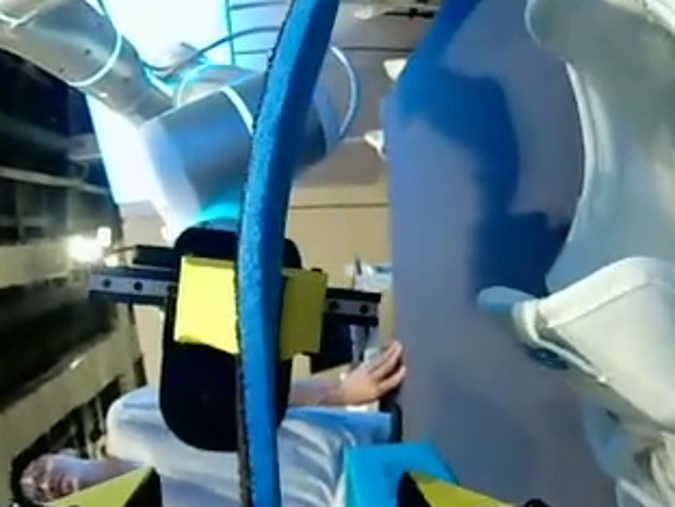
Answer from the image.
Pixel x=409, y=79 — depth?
0.745 meters.
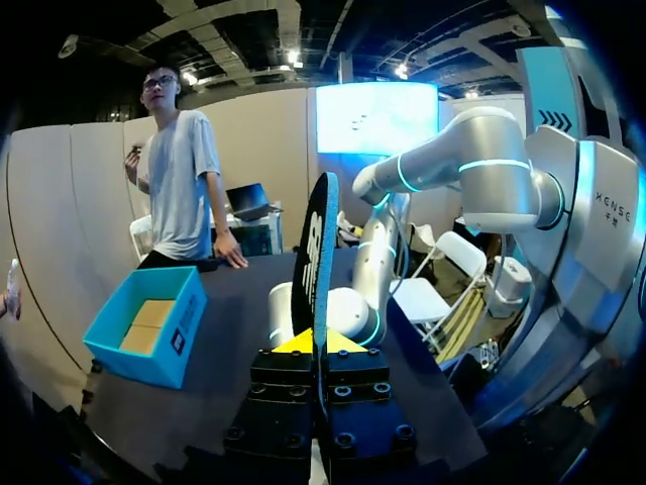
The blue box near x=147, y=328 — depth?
0.492 meters.
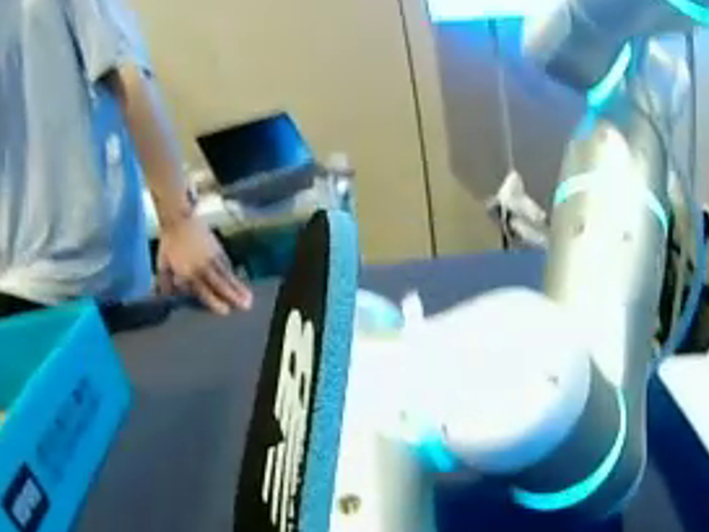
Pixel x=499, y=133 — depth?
1.973 meters.
